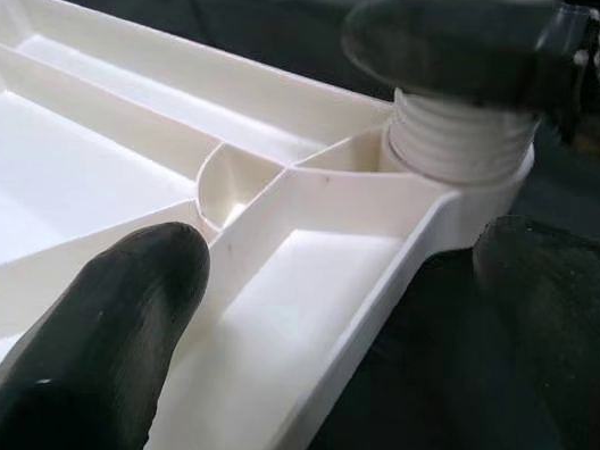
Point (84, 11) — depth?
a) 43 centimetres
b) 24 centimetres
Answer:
b)
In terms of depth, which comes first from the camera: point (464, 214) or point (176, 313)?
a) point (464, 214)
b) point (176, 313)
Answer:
b)
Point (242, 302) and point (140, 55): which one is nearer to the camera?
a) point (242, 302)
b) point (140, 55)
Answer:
a)
